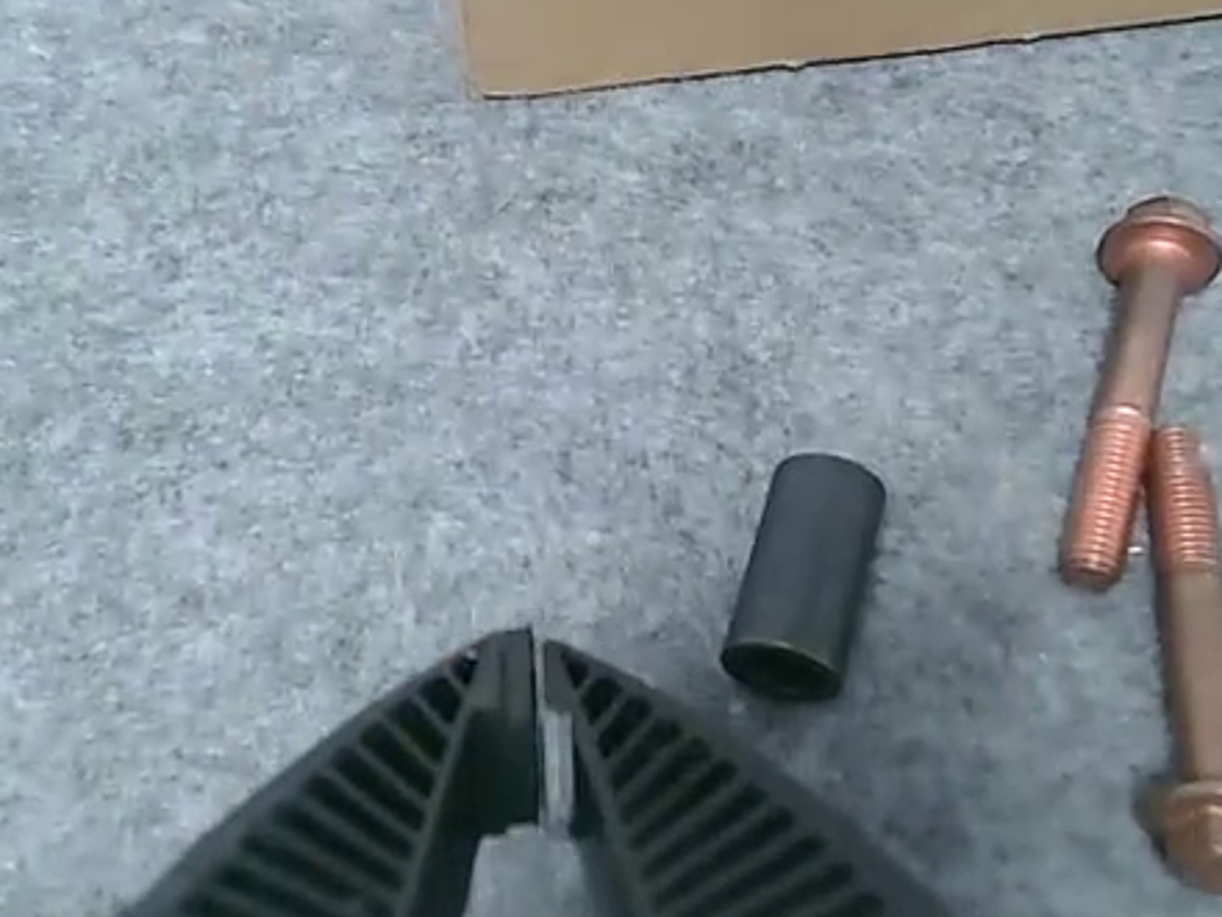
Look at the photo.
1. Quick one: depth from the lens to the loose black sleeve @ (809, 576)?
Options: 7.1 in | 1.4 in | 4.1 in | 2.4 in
7.1 in
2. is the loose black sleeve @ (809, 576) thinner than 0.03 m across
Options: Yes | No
Yes
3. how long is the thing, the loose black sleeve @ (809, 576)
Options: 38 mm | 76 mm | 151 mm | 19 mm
38 mm
